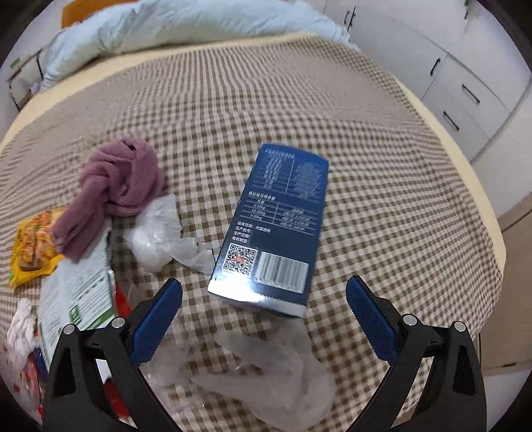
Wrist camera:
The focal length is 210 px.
- the dark blue box distance from viewpoint: 11.0 cm
- the dark blue box width (real): 5.3 cm
